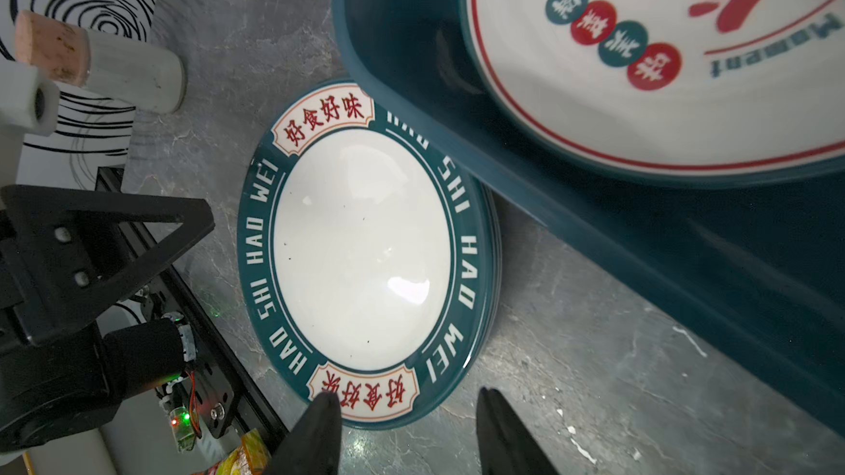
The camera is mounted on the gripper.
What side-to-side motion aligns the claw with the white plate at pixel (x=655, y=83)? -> Right 10.5 centimetres.
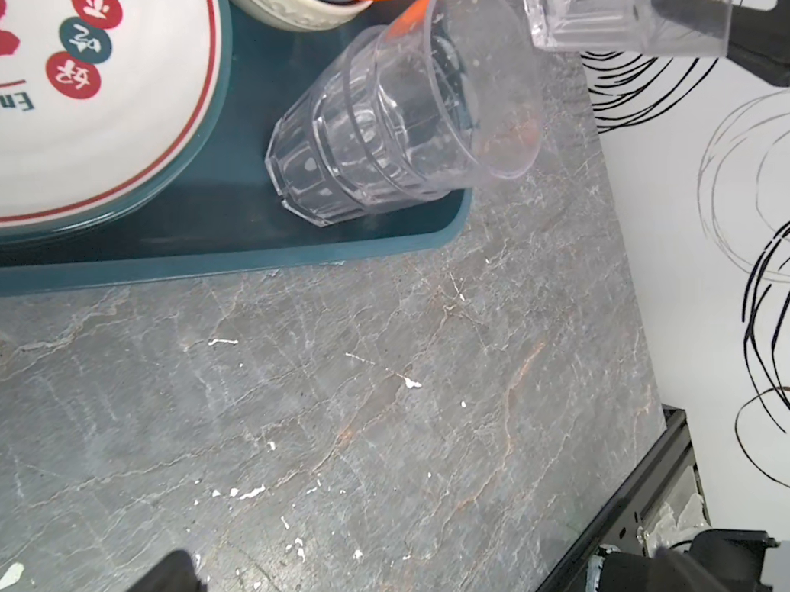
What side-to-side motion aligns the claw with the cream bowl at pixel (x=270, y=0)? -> Left 7.5 centimetres.
